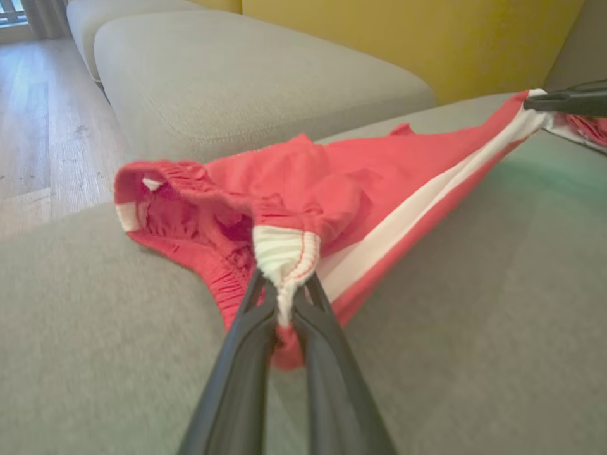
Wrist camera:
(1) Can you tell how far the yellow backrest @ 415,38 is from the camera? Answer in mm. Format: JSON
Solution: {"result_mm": 704}
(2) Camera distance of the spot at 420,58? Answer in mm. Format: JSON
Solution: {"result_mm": 706}
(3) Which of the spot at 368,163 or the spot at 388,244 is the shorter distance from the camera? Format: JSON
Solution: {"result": "spot at 388,244"}
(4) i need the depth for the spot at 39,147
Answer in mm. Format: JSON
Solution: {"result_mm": 1044}
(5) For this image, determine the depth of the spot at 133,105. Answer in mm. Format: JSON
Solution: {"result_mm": 592}
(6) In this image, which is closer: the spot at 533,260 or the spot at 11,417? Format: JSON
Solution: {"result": "spot at 11,417"}
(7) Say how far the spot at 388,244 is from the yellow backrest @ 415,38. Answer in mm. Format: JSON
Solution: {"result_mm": 719}
